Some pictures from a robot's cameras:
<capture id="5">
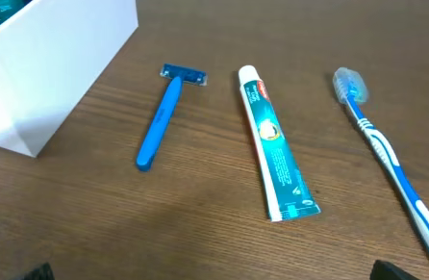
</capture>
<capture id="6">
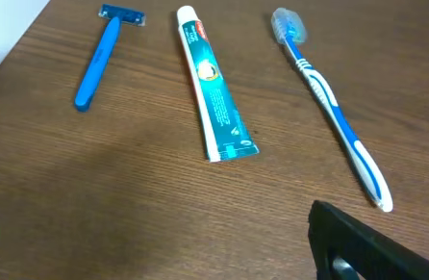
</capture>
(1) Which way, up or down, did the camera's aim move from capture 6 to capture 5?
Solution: Up.
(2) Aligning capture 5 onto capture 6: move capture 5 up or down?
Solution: Up.
